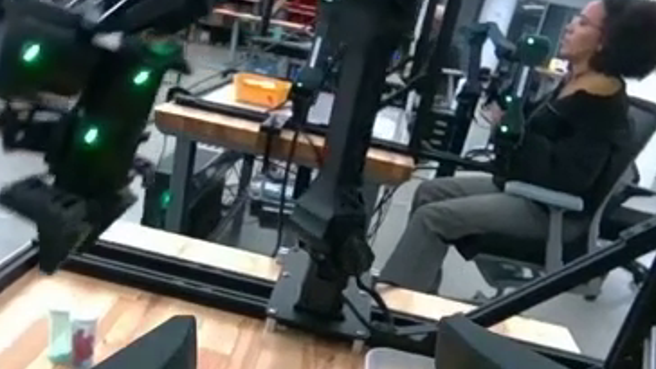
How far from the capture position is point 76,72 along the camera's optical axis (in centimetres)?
40.1

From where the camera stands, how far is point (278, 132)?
5.484 feet

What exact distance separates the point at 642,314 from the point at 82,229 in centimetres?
58.4

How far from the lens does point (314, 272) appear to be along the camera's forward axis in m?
0.68

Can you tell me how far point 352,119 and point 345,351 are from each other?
0.867 feet

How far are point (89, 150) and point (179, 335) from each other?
0.36 meters

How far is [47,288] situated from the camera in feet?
2.12

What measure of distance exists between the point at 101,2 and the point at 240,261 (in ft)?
1.54

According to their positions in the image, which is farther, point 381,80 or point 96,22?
point 381,80

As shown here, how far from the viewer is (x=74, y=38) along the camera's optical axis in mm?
395

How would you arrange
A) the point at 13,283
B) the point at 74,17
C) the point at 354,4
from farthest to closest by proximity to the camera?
the point at 13,283
the point at 354,4
the point at 74,17

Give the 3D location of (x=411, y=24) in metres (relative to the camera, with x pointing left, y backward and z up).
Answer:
(-0.075, -0.564, 0.146)

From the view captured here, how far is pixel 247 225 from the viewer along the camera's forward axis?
268.9cm

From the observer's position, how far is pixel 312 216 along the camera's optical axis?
66.5cm

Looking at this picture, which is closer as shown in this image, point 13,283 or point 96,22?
point 96,22

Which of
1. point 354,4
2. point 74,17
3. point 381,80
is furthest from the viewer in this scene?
point 381,80

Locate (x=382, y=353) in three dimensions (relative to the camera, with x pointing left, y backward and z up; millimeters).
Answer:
(-59, -631, -186)

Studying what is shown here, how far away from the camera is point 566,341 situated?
79.8cm

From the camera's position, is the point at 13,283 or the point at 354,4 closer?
the point at 354,4

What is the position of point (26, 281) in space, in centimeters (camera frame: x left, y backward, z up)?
(35.8, -65.3, -11.4)

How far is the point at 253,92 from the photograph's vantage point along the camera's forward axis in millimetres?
1981

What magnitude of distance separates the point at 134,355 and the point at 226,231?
97.65 inches

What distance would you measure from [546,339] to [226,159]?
1760 millimetres
